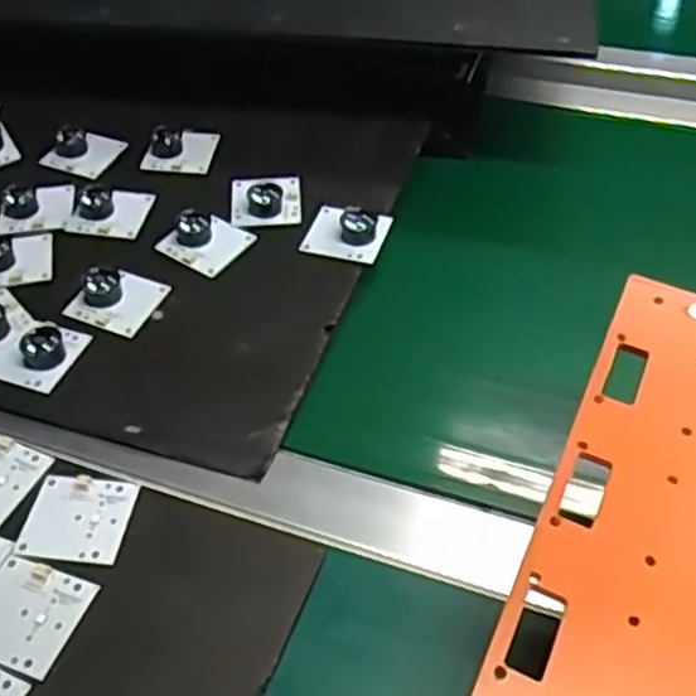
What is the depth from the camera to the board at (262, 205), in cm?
53.8
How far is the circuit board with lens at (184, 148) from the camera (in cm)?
58.4
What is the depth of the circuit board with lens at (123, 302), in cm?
48.3
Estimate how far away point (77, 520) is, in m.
0.383
